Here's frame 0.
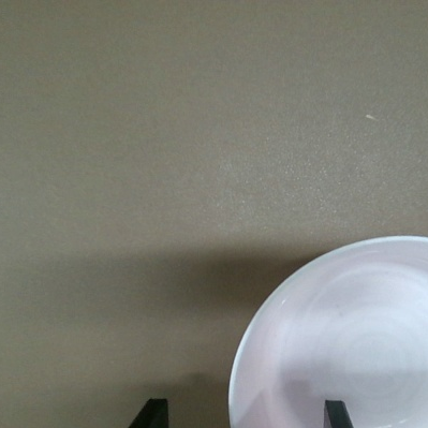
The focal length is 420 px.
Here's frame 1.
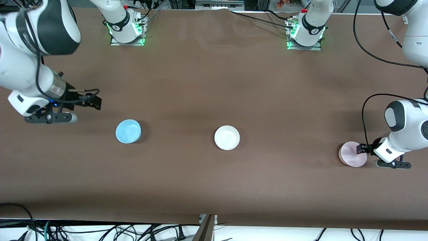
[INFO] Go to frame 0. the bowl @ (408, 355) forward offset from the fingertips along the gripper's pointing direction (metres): 0.024
